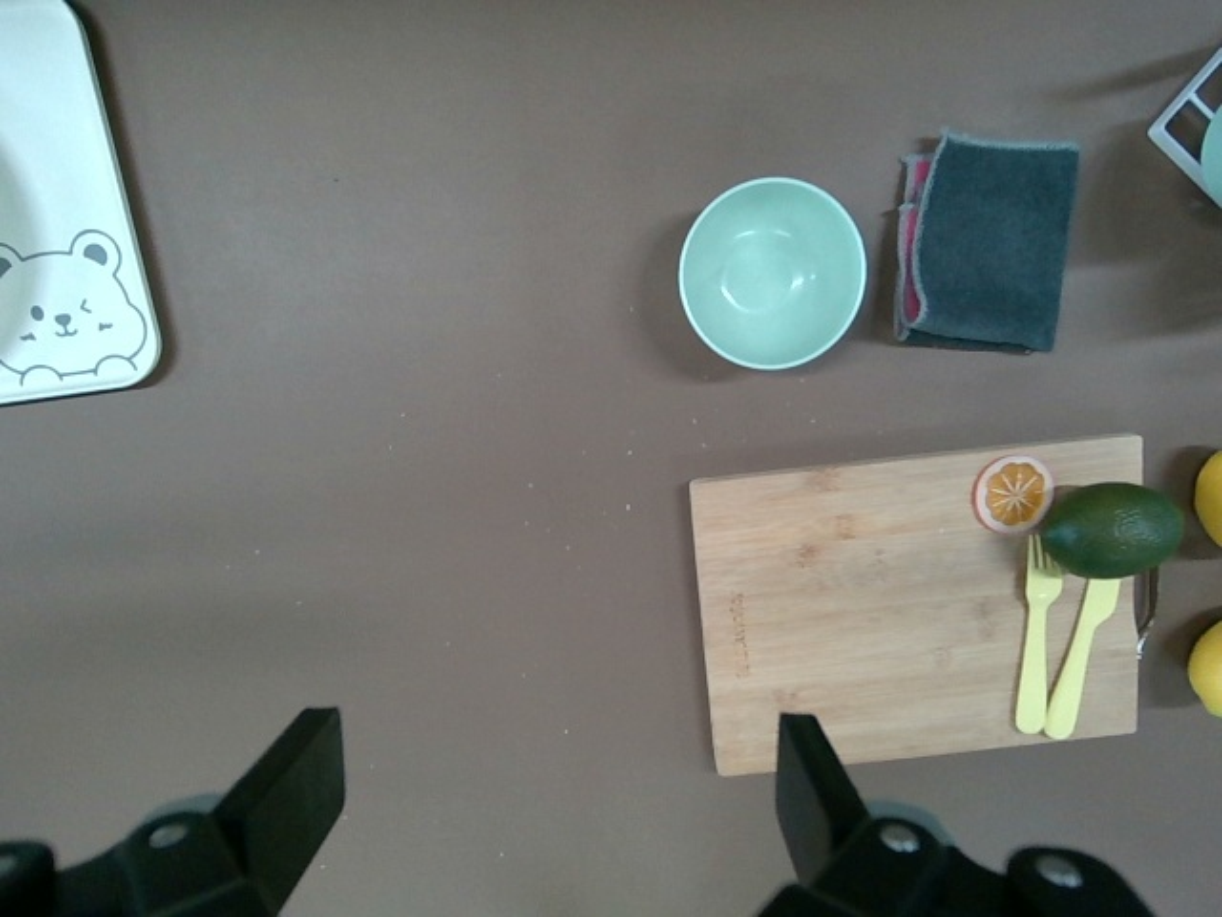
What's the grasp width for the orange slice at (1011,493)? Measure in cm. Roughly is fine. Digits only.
6

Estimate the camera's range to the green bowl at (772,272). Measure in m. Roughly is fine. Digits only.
0.51

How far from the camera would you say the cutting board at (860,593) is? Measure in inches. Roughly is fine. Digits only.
22

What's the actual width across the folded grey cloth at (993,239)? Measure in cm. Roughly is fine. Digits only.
12

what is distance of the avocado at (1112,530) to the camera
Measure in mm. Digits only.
480

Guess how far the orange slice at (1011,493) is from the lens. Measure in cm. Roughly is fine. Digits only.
53

